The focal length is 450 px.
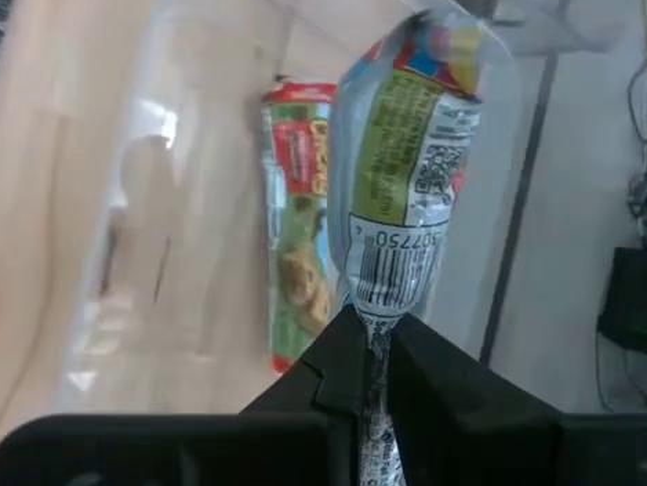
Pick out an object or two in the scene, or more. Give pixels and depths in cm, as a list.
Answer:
- multicoloured bar (403, 159): 8.5 cm
- red-and-green bar (297, 228): 19.9 cm

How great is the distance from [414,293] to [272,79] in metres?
0.153

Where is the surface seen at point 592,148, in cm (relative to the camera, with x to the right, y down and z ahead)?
(128.0, -45.0, 210.8)

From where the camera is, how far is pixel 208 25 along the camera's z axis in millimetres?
190

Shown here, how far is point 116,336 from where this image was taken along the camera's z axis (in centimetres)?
18.4

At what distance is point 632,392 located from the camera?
8.548 feet

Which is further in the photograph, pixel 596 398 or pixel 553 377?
pixel 596 398

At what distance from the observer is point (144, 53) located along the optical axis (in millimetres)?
178

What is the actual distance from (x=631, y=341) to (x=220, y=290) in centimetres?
267.7

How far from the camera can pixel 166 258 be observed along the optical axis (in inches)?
7.54

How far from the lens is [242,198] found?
207mm

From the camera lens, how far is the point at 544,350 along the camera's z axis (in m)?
2.042

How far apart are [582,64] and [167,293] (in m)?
2.337

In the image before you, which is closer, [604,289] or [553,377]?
[553,377]

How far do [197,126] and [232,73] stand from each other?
28 millimetres

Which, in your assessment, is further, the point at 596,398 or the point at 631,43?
the point at 596,398

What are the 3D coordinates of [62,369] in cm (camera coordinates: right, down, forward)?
(-10.1, 4.9, 17.5)

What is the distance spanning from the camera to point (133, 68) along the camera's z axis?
6.95 inches
